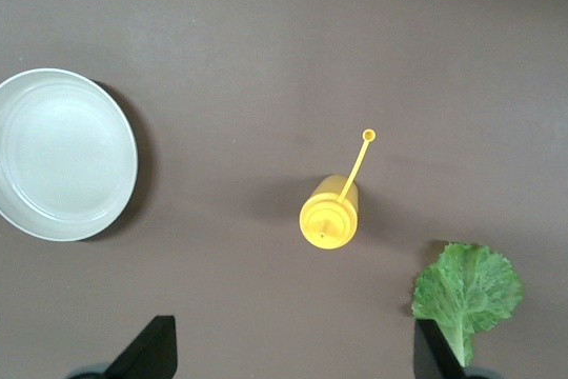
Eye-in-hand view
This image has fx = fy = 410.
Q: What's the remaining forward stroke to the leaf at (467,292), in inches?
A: Something like 11.0 inches.
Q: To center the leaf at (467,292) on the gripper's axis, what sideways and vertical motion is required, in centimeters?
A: Shift 17.2 centimeters to the right and 9.9 centimeters down.
